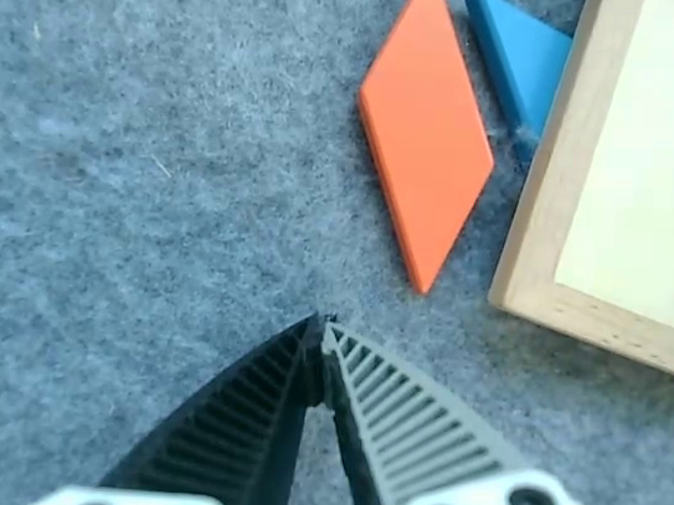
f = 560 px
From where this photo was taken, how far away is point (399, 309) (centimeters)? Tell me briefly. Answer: Around 13.3 cm.
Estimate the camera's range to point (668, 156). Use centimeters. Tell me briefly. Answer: Close to 13.2 cm.
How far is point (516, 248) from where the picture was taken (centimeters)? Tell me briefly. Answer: Close to 12.2 cm.
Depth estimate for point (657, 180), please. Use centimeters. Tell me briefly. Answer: Maybe 13.2 cm.
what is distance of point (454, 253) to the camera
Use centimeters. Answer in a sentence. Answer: Its depth is about 13.4 cm.
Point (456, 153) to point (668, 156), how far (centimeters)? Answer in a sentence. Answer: They're about 5.2 cm apart.
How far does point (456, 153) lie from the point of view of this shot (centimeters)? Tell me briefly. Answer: 12.6 cm from the camera.
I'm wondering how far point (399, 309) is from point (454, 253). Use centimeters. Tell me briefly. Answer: Roughly 1.9 cm in a straight line.
